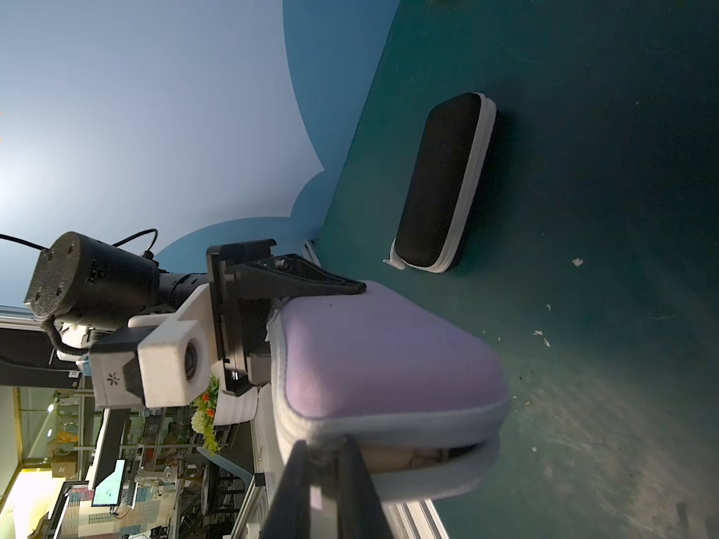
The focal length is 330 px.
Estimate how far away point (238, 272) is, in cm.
20.3
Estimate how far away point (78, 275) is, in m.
0.192
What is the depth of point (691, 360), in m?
0.187
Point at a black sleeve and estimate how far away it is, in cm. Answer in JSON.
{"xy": [442, 182], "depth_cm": 34.0}
